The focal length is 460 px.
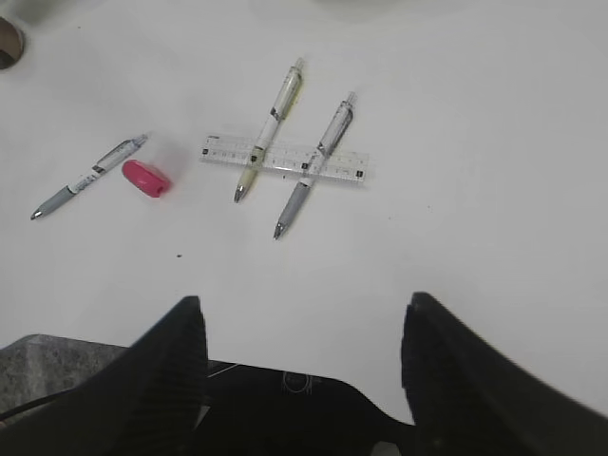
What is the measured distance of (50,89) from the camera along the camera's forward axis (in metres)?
0.52

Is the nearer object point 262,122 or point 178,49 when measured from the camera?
point 262,122

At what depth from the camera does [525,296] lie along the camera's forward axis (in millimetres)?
359

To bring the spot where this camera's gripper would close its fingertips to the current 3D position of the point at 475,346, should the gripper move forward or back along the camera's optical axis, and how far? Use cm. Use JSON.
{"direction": "back", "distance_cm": 3.1}

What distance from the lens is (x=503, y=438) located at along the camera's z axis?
0.07m

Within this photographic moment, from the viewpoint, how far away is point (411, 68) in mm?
416

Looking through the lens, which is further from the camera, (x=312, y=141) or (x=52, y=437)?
(x=312, y=141)

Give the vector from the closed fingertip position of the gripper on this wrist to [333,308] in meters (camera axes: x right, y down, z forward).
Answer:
(0.025, 0.058, 0.274)

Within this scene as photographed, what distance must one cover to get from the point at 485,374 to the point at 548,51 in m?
0.39

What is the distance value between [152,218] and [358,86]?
23.5 cm

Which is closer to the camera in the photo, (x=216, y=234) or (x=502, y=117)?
(x=502, y=117)

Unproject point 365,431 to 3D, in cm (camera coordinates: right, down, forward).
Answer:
(10.2, 37.9, 80.2)

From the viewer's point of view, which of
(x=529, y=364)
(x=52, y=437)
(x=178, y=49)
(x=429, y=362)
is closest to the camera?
(x=52, y=437)

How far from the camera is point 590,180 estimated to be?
14.24 inches

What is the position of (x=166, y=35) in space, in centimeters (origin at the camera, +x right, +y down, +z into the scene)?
(-14.6, -18.3, 49.4)

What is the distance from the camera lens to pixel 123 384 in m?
0.08

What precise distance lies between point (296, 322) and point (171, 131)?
8.98 inches

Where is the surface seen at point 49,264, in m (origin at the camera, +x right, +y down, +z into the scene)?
(-0.261, 0.056, 0.480)

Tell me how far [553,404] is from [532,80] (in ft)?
1.23

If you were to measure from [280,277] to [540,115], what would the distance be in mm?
254

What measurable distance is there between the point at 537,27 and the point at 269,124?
243mm

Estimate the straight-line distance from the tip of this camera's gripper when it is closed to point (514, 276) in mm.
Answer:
293

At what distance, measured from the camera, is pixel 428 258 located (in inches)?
15.07

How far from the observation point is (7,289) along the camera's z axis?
48.9cm

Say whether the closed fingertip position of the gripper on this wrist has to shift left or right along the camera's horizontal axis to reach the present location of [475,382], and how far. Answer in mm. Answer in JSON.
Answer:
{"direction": "right", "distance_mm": 29}

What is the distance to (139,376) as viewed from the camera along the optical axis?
0.08 meters

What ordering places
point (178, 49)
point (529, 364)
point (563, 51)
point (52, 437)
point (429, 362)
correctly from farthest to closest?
point (178, 49) > point (563, 51) > point (529, 364) > point (429, 362) > point (52, 437)
